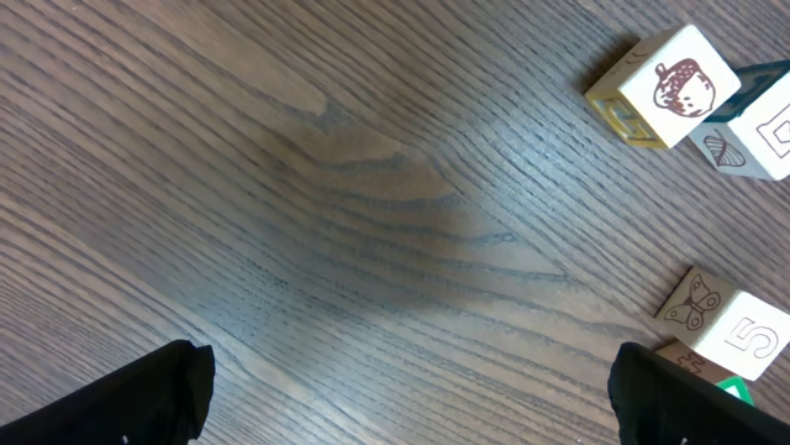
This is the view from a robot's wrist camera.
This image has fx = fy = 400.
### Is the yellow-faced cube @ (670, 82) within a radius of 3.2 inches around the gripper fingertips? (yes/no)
no

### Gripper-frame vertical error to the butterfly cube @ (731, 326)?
down by 1.4 inches

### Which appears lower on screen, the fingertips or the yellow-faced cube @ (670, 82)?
the fingertips

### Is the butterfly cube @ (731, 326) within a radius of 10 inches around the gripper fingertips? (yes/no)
yes

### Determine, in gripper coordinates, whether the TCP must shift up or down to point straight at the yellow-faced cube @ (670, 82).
up

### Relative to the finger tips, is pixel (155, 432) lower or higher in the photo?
lower

